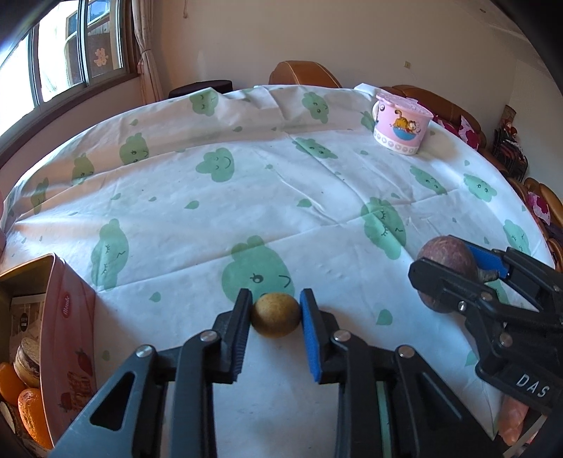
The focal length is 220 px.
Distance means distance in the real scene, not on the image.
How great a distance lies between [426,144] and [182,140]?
404 millimetres

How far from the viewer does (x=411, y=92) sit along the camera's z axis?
5.266 ft

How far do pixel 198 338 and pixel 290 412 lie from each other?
0.208 ft

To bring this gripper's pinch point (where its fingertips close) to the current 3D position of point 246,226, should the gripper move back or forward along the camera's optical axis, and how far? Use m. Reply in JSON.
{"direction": "forward", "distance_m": 0.034}

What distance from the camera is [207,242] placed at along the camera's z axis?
15.2 cm

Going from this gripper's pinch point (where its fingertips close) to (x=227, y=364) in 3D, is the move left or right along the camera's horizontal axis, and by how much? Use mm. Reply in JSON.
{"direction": "left", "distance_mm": 17}

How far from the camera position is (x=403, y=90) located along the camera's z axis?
5.395 ft

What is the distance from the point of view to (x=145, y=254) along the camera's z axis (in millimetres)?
143

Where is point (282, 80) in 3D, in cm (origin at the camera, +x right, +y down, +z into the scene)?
(5.0, -109.4, 117.0)

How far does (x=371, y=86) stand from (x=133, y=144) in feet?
1.60

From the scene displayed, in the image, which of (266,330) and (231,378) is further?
(266,330)

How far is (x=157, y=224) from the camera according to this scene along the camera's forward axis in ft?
0.53

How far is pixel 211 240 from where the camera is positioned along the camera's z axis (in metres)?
0.15

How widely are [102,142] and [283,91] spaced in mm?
288

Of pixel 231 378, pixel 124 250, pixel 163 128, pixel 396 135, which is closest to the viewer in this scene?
pixel 231 378

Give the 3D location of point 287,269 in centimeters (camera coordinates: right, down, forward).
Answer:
(0.8, 1.9, 14.2)

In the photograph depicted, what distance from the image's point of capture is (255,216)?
17.2cm

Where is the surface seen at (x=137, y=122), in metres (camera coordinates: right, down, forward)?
(-0.195, -0.167, 0.224)

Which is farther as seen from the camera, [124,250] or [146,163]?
[146,163]

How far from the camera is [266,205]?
181mm

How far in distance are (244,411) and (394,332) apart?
0.10 metres

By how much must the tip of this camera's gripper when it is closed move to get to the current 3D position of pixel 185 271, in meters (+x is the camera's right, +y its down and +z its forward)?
(-0.060, -0.014, 0.006)

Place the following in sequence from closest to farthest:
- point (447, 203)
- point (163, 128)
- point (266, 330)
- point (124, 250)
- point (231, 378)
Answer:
point (231, 378) < point (266, 330) < point (124, 250) < point (447, 203) < point (163, 128)

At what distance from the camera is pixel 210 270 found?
5.44 inches

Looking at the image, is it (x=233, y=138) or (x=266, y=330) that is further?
(x=233, y=138)

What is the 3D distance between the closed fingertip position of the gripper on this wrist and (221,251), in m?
0.05

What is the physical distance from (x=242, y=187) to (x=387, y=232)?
13.6 centimetres
